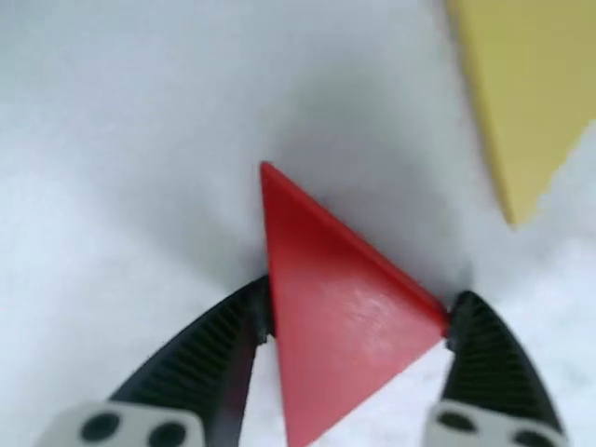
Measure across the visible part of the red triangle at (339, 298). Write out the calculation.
Real size ≈ 4.5 cm
Edge pixels: (273, 305), (424, 290)
Size in the image = sqrt((424 - 273)^2 + (305 - 290)^2) = 152 px
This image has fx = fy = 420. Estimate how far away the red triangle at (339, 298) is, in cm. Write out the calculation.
Distance = focal length * real size / size in the image = 420 * 4.5 / 152 = 12.4 cm
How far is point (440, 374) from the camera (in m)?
0.14
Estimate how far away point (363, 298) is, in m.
0.12
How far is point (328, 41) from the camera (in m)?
0.10
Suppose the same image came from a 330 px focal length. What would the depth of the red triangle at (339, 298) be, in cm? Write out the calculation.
Distance = focal length * real size / size in the image = 330 * 4.5 / 152 = 9.8 cm
